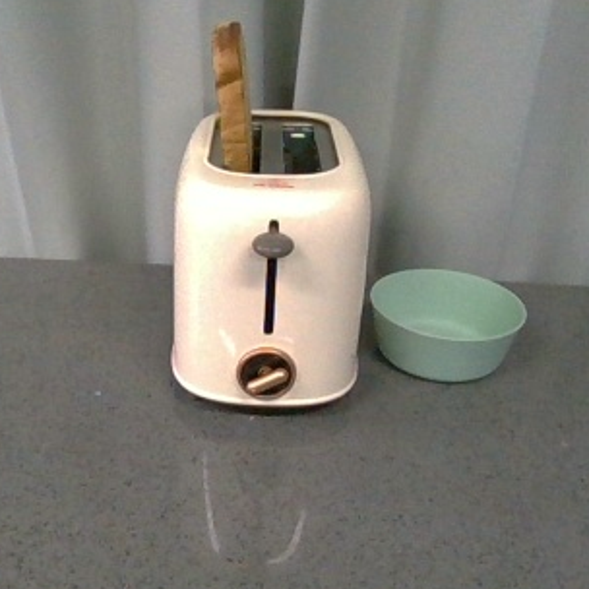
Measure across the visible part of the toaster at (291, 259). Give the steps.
Real size ≈ 12.2 cm
Edge pixels: (175, 256), (365, 261)
Size in pixels = √((365 - 175)² + (261 - 256)²) = 190 px
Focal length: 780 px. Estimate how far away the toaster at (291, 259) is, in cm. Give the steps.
Distance from the camera = focal length · real size / size in pixels = 780 · 12.2 / 190 = 50.1 cm
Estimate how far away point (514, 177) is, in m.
0.686
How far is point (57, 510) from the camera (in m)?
0.467
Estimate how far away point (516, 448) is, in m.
0.526
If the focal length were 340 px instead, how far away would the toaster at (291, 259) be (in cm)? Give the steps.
Distance from the camera = focal length · real size / size in pixels = 340 · 12.2 / 190 = 21.8 cm
